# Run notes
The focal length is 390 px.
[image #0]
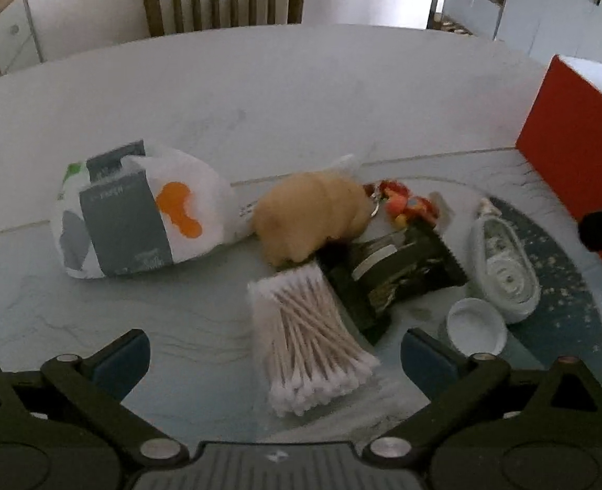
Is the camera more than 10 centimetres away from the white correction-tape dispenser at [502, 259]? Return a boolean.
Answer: true
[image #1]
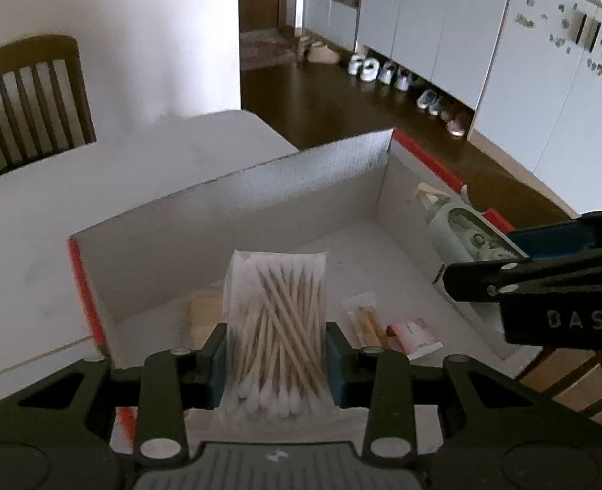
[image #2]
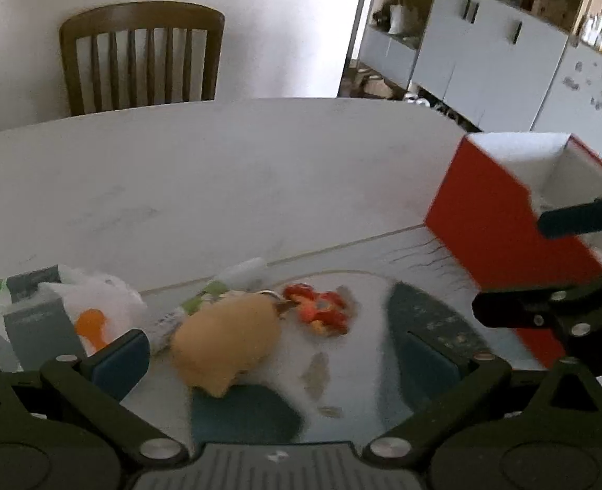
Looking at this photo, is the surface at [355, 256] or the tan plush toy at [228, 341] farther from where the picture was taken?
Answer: the surface at [355, 256]
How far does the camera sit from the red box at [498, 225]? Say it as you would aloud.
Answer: thirty-two centimetres
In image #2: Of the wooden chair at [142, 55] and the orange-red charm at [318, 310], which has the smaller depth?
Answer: the orange-red charm
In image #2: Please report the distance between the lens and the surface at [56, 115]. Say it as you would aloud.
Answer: ninety-seven centimetres
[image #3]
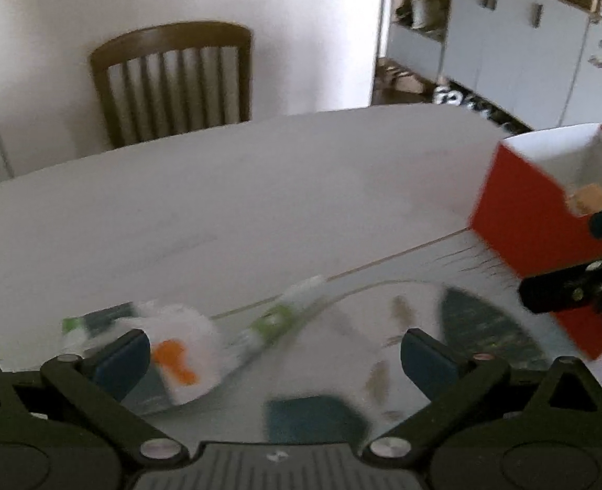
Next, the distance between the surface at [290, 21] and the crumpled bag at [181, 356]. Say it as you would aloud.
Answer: one hundred fifteen centimetres
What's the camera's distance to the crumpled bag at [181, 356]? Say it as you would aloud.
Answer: twenty-four centimetres
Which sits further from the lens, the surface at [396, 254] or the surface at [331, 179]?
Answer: the surface at [331, 179]
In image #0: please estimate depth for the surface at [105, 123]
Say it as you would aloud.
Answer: thirty-two centimetres
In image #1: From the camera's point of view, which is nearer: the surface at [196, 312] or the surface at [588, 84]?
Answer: the surface at [196, 312]
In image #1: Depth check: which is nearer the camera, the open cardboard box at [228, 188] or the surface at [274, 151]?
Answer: the open cardboard box at [228, 188]
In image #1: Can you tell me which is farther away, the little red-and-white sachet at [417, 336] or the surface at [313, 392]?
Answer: the little red-and-white sachet at [417, 336]
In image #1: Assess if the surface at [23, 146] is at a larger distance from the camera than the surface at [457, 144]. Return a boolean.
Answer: false
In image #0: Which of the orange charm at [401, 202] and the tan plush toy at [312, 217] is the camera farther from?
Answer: the orange charm
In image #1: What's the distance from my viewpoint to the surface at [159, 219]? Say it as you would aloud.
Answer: twenty-six centimetres
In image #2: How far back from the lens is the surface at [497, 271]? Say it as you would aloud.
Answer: thirty-three centimetres
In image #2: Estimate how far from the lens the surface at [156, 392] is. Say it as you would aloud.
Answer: twenty-three centimetres
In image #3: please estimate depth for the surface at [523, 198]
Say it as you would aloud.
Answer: thirty-two centimetres
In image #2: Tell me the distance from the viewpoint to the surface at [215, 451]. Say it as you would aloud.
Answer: six centimetres
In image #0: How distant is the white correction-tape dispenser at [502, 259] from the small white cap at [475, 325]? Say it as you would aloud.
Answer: six centimetres
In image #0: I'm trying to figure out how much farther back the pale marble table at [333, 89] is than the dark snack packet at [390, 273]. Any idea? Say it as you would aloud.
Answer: seventeen centimetres
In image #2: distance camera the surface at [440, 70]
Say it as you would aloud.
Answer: two hundred twenty-nine centimetres
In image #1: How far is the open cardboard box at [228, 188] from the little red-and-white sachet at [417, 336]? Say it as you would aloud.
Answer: eighteen centimetres
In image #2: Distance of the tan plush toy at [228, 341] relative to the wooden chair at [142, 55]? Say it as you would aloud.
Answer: one hundred four centimetres
